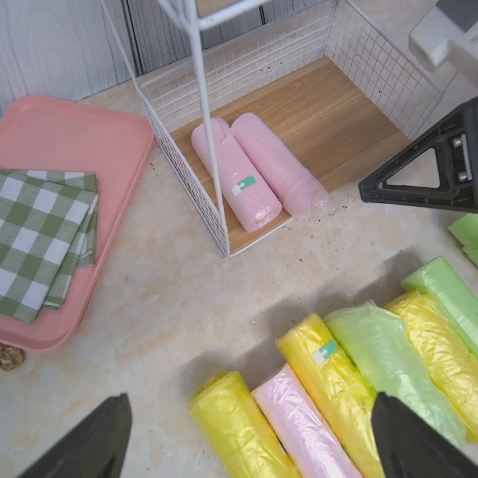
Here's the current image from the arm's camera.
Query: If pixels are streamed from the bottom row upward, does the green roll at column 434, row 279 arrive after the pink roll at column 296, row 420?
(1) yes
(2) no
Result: 1
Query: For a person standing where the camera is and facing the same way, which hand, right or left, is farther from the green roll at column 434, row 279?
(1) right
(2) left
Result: 2
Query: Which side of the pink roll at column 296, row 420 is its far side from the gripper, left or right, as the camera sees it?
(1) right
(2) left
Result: 1
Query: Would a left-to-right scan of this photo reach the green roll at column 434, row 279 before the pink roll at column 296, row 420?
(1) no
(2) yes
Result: 1
